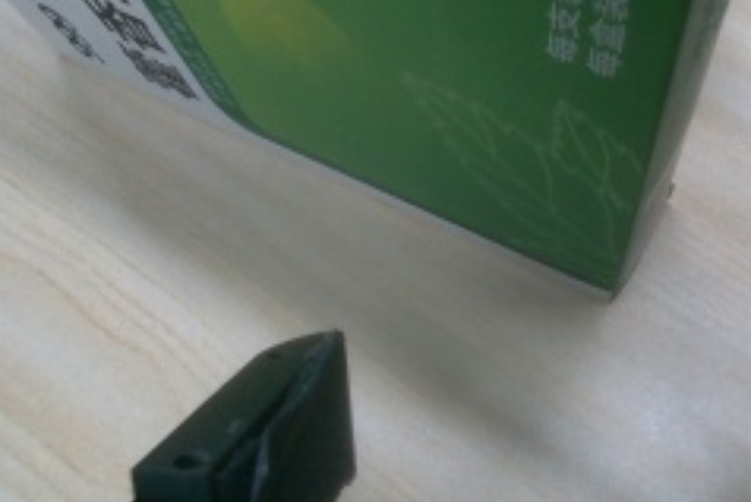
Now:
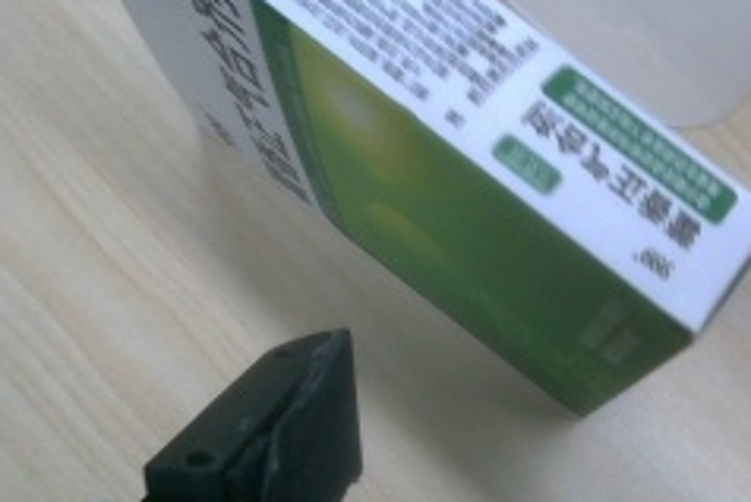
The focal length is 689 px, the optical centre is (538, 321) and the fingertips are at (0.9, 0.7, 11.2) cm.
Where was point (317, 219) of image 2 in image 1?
[216, 122]
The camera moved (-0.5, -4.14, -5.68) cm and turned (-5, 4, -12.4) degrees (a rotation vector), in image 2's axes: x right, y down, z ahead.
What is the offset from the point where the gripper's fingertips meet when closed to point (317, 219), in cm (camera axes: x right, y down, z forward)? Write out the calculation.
Match in image 1: (216, 122)
Lens distortion: small
With the camera's turn undone = (216, 122) rotated by (5, -4, 12.4) degrees = (204, -28)
Disparity in y = -28 - 219 = -247 px
Pixels from centre = -28 - 321 = -349 px
Depth = (focal length × move down - pixels from centre × move ahead) / disparity = (689 × (-4.14) - (-349) × (-5.68)) / (-247) = (-2852.46 - 1982.32) / (-247) = -4834.78 / (-247) = 19.6 cm
Right of the camera = (x - centre x) × depth / focal length = (317 - 538) × 19.6 / 689 = -6.3 cm
Down from the camera = (y - centre y) × depth / focal length = (219 - 321) × 19.6 / 689 = -2.9 cm
Offset = (right, down, depth) - fingertips = (-6.3, -2.9, 19.6) - (0.9, 0.7, 11.2) = (-7.2, -3.6, 8.4) cm
Would the fingertips close on that exact spot? no
